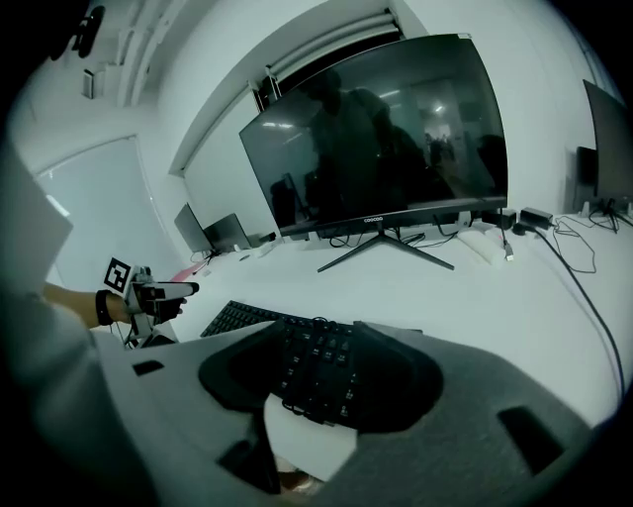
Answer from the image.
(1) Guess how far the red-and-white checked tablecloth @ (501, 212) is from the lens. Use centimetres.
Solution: Not in frame.
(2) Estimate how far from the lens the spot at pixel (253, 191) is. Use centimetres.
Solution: 92.2 centimeters.
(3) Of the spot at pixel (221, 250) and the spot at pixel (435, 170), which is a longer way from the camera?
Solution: The spot at pixel (221, 250).
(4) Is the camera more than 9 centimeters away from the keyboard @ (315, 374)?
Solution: Yep.
